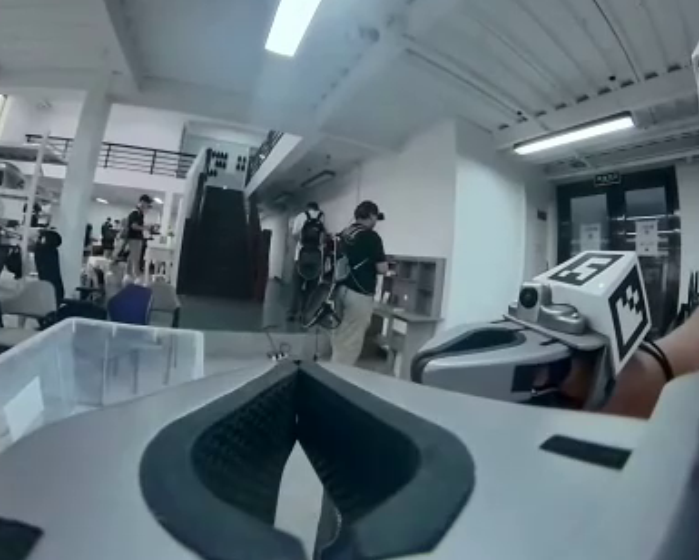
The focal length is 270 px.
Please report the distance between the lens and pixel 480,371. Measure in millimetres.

approximately 174 millimetres

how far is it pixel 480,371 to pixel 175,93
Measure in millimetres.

approximately 3162 millimetres

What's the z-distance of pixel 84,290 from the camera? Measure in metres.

approximately 1.930 metres

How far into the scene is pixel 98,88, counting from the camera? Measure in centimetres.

approximately 156.0 centimetres

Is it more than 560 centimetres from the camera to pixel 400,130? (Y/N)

N

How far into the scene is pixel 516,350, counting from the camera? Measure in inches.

approximately 7.3 inches

